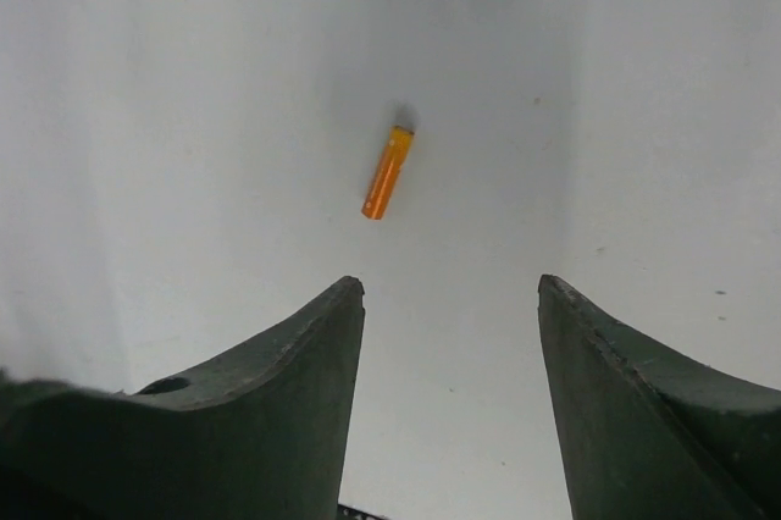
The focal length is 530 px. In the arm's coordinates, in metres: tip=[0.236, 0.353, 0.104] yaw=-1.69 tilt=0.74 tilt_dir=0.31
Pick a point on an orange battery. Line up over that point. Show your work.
Orange battery: at (399, 142)
Spot straight below the gripper: (521, 227)
Error right in the picture ~ -0.053 m
Error up in the picture ~ 0.036 m
Picture right, in the arm's axes = (cos(yaw), sin(yaw)) = (cos(-1.69), sin(-1.69)) = (-0.119, -0.993)
Picture up, in the arm's axes = (-sin(yaw), cos(yaw)) = (0.993, -0.119)
Move = error right * picture right + error up * picture up = -0.053 * (-0.119, -0.993) + 0.036 * (0.993, -0.119) = (0.042, 0.048) m
Target = tip + move = (0.236, 0.353) + (0.042, 0.048) = (0.278, 0.401) m
Length of the move = sqrt(0.042**2 + 0.048**2) = 0.064 m
Lined up before moving (within 0.02 m)? 0.064 >= 0.02, so no
